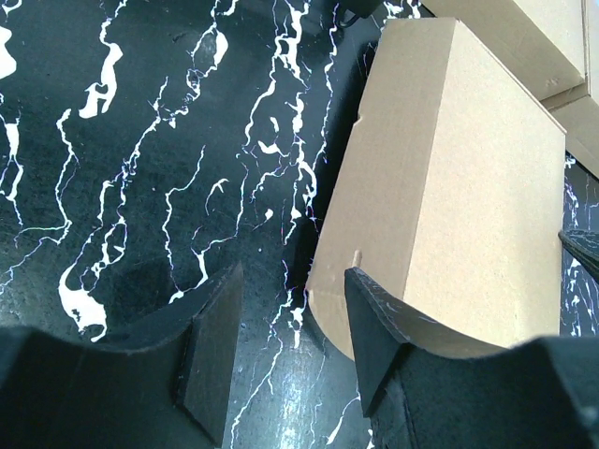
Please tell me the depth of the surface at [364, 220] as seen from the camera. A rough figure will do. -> around 0.23 m
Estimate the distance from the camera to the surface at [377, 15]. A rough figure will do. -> around 0.35 m
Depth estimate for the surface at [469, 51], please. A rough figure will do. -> around 0.27 m
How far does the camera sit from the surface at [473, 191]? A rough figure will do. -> around 0.25 m
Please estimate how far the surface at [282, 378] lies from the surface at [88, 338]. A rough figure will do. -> around 0.12 m
